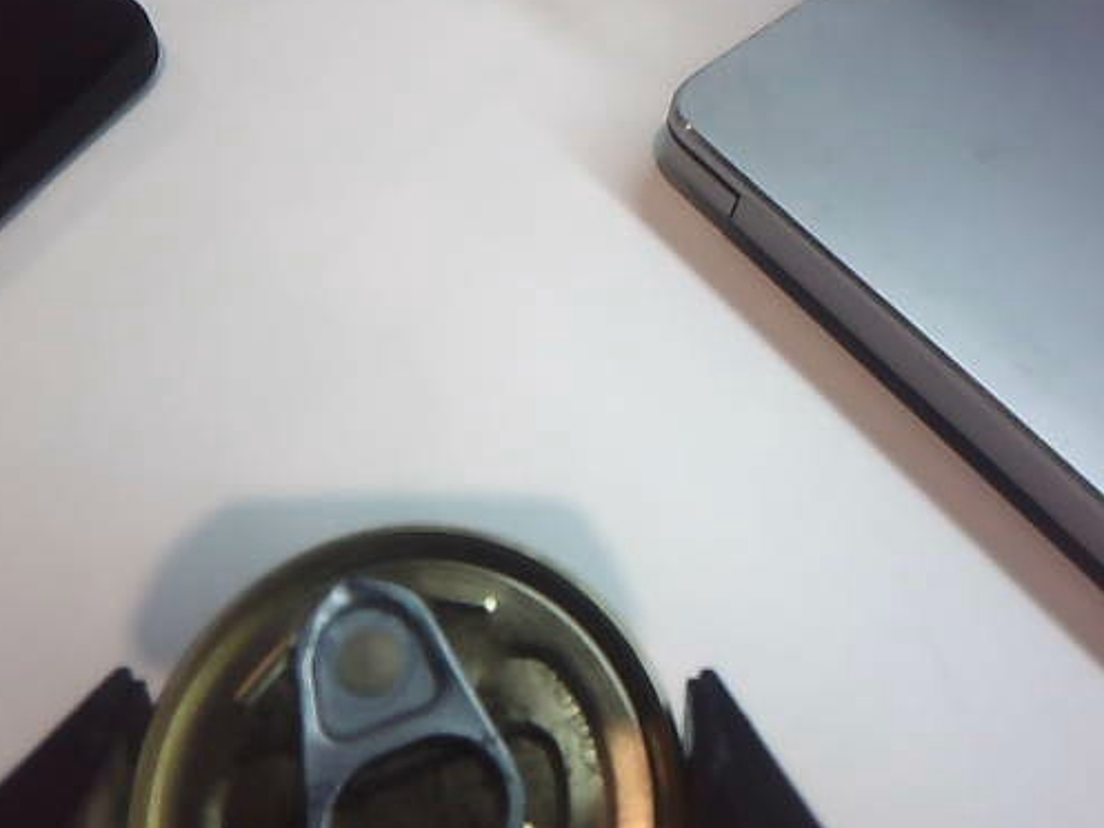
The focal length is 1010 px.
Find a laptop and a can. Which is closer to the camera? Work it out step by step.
Laptop: pixel (956, 147), depth: about 20.8 cm
Can: pixel (527, 740), depth: about 9.9 cm
Compare the depths: 9.9 < 20.8
Closer to the camera: can
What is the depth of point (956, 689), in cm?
17.8
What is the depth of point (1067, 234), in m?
0.20
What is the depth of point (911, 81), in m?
0.22
